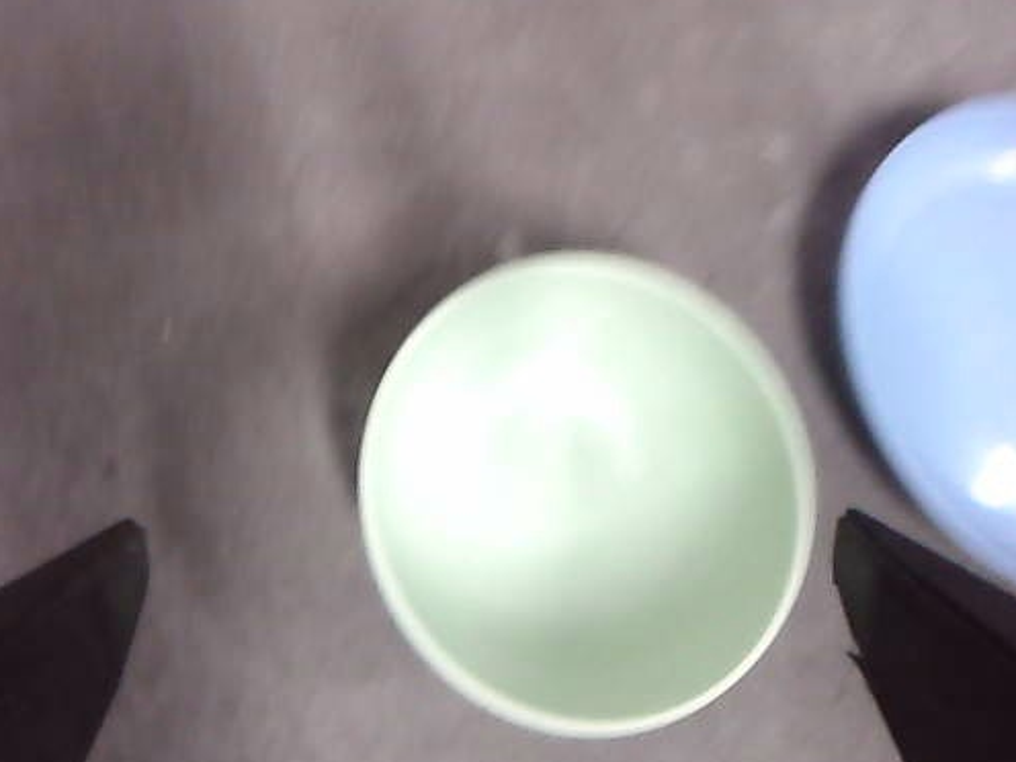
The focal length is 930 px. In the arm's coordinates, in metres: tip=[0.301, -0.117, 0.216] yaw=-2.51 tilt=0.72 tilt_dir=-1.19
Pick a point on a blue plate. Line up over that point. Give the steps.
Blue plate: pixel (986, 267)
Spot straight below the gripper: (391, 593)
Error right in the picture ≈ 0.243 m
Error up in the picture ≈ 0.132 m
Picture right, in the arm's axes = (cos(yaw), sin(yaw)) = (cos(-2.51), sin(-2.51)) = (-0.807, -0.590)
Picture up, in the arm's axes = (-sin(yaw), cos(yaw)) = (0.590, -0.807)
Move = error right × picture right + error up × picture up = 0.243 × (-0.807, -0.590) + 0.132 × (0.590, -0.807) = (-0.118, -0.250) m
Goal = tip + move = (0.301, -0.117) + (-0.118, -0.250) = (0.183, -0.367) m
Length of the move = √((-0.118)² + (-0.250)²) = 0.276 m
Already lined up (within 0.02 m)? 0.276 ≥ 0.02, so no
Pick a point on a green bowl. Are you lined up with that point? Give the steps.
Green bowl: pixel (590, 490)
Spot straight below the gripper: (391, 593)
Error right in the picture ≈ 0.073 m
Error up in the picture ≈ 0.037 m
Picture right, in the arm's axes = (cos(yaw), sin(yaw)) = (cos(-2.51), sin(-2.51)) = (-0.807, -0.590)
Picture up, in the arm's axes = (-sin(yaw), cos(yaw)) = (0.590, -0.807)
Move = error right × picture right + error up × picture up = 0.073 × (-0.807, -0.590) + 0.037 × (0.590, -0.807) = (-0.037, -0.073) m
Goal = tip + move = (0.301, -0.117) + (-0.037, -0.073) = (0.264, -0.190) m
Length of the move = √((-0.037)² + (-0.073)²) = 0.082 m
Lined up (within 0.02 m)? 0.082 ≥ 0.02, so no
